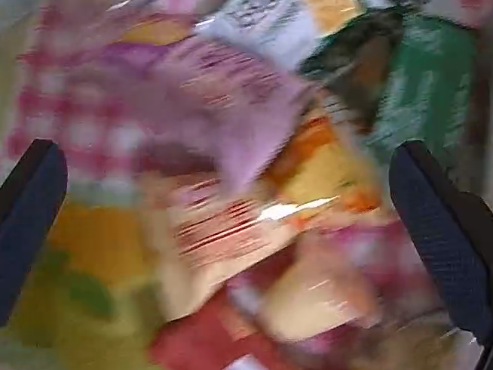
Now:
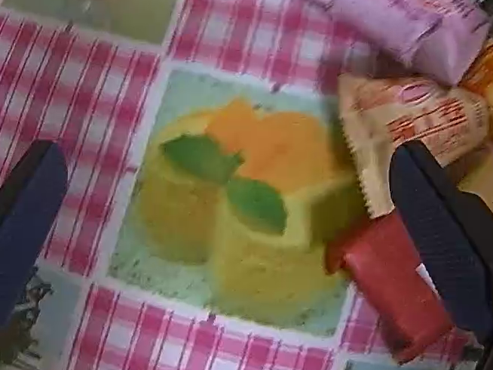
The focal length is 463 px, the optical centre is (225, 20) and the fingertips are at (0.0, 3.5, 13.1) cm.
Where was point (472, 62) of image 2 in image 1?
[279, 148]
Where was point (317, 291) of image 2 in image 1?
out of view
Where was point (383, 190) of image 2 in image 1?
[181, 292]
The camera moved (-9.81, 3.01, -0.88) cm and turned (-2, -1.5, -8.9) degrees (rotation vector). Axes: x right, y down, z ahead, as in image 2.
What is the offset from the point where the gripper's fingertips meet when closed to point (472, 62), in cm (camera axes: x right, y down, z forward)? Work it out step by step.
Same point in image 1: (279, 148)
Lens distortion: too large to triangulate
Depth ≈ 19.7 cm
Right of the camera ≈ 11.7 cm
Down from the camera ≈ 2.0 cm
Offset = (right, down, depth) − fingertips = (11.7, 2.0, 19.7) − (0.0, 3.5, 13.1) = (11.7, -1.5, 6.6) cm
If I closed now, would that point be between the fingertips? no
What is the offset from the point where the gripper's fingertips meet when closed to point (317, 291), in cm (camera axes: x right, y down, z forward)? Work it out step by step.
Same point in image 1: out of view, so can't triangulate
Depth ≈ 18.7 cm
Right of the camera ≈ 4.3 cm
Down from the camera ≈ 12.6 cm
Offset = (right, down, depth) − fingertips = (4.3, 12.6, 18.7) − (0.0, 3.5, 13.1) = (4.3, 9.1, 5.6) cm
If I closed now, would that point be between the fingertips? no
